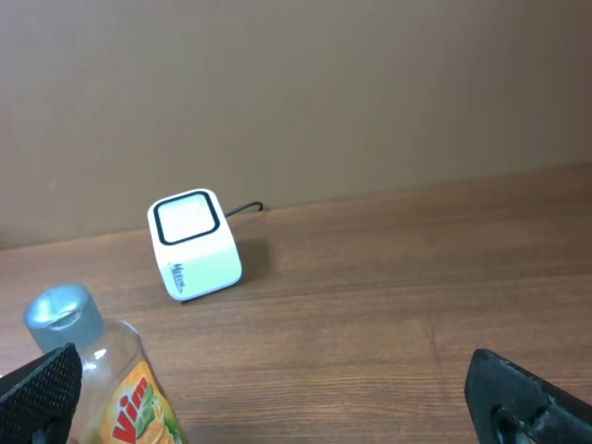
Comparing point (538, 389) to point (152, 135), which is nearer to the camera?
point (538, 389)

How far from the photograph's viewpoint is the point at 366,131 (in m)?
0.585

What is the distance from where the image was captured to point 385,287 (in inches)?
16.52

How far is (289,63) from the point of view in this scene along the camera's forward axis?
54.4cm

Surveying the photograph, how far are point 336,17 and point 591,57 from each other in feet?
1.089

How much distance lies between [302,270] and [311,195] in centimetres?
19.1

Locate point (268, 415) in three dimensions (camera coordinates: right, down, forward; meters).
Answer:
(-0.021, 0.147, 0.303)

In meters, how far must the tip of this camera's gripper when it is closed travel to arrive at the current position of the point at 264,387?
0.255

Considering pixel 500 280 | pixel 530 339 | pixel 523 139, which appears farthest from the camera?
pixel 523 139

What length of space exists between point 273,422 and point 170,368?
0.120 metres

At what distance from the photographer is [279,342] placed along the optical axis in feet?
1.222

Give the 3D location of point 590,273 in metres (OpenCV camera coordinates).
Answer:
(0.276, 0.048, 0.389)

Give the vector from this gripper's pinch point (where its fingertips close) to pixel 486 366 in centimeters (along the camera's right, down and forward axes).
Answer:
(4.7, -0.3, -0.6)

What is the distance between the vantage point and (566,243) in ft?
1.434

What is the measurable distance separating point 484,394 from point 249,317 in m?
0.339

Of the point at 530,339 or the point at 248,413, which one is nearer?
the point at 248,413

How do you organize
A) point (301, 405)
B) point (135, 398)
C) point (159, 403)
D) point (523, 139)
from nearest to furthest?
point (135, 398), point (159, 403), point (301, 405), point (523, 139)

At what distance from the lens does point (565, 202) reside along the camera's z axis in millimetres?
511

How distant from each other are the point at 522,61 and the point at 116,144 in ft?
1.923

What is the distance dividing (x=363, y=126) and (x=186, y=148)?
0.874ft

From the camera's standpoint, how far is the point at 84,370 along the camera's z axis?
191 millimetres

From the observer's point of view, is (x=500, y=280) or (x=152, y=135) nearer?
(x=500, y=280)

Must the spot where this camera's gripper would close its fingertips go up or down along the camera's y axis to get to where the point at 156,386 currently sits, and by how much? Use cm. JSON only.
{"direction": "down", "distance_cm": 6.3}

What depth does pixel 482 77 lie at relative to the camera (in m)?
0.545

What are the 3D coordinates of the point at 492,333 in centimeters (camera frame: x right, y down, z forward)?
(16.3, 9.3, 34.1)

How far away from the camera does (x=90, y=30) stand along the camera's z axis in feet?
1.741

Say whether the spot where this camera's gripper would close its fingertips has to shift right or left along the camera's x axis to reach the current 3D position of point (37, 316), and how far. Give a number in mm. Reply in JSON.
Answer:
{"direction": "left", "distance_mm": 116}
